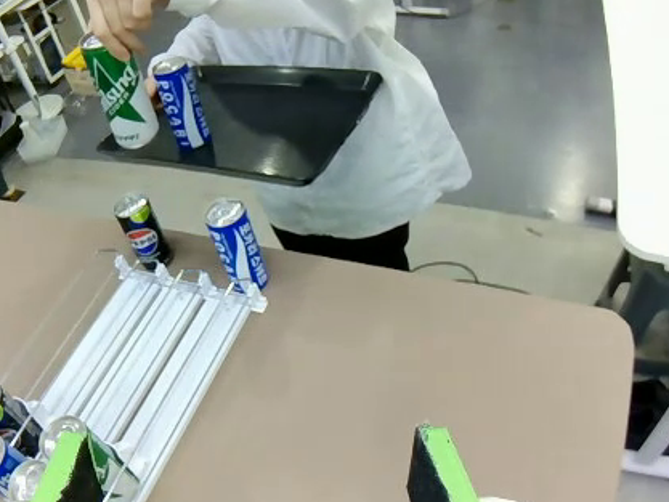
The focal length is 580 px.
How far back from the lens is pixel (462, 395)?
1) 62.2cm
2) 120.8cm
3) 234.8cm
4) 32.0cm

1

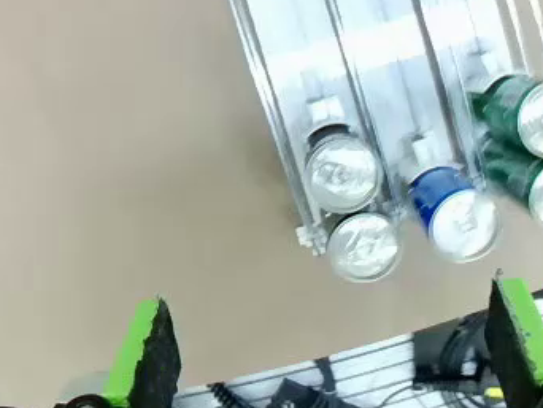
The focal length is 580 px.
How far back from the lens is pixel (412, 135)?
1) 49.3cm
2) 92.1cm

1

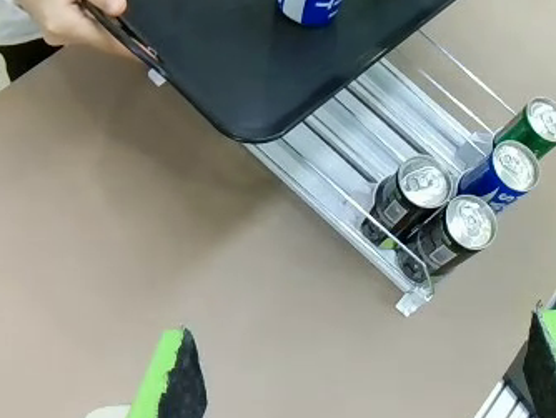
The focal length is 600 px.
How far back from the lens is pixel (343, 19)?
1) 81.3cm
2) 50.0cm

2

